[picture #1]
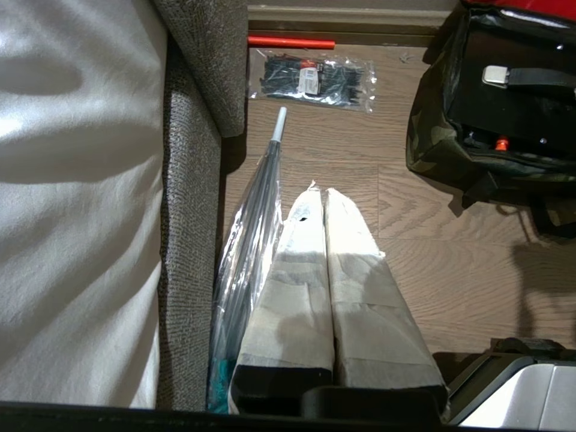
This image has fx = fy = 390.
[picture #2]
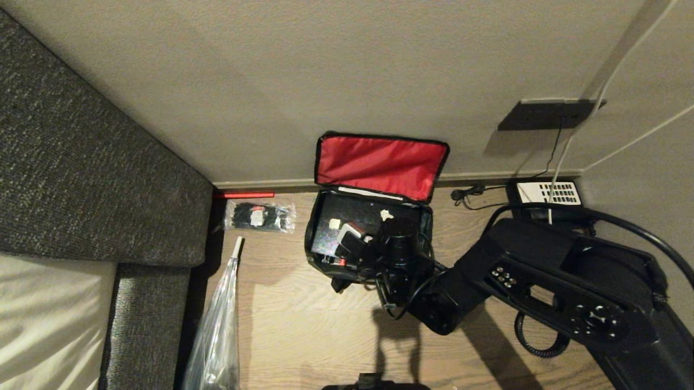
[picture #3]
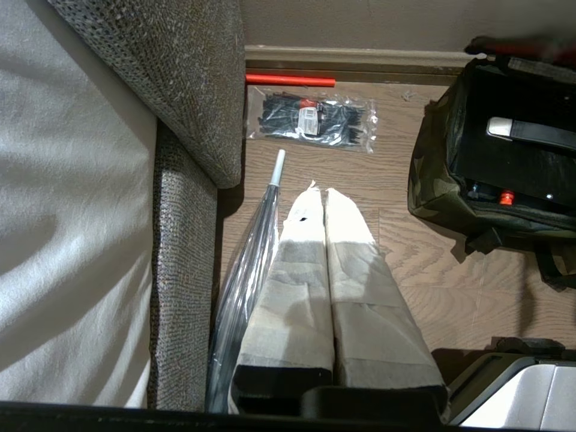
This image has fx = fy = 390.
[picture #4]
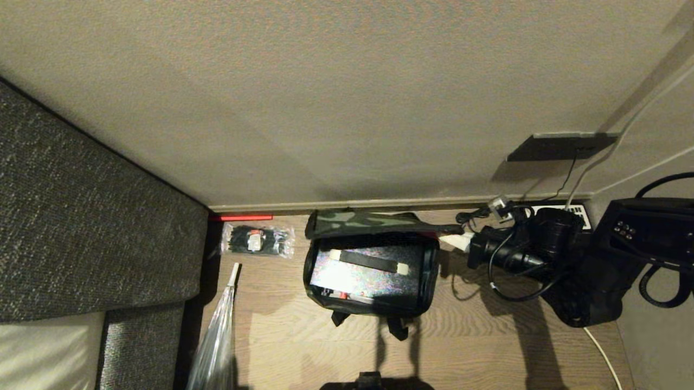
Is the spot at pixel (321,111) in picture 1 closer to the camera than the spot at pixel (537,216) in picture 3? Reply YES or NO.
NO
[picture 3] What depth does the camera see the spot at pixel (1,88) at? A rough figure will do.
~159 mm
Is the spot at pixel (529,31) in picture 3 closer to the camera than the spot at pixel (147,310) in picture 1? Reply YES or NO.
NO
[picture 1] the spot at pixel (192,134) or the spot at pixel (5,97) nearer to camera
the spot at pixel (5,97)
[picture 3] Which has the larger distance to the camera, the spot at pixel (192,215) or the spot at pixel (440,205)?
the spot at pixel (440,205)
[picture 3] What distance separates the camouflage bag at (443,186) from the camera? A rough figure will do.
~541 mm
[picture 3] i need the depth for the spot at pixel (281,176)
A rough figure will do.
~683 mm
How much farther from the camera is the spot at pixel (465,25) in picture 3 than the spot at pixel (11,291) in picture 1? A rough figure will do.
423 mm
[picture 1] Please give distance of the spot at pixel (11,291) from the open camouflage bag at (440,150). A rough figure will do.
~553 mm
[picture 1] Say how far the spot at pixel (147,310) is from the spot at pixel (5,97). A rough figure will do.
~175 mm
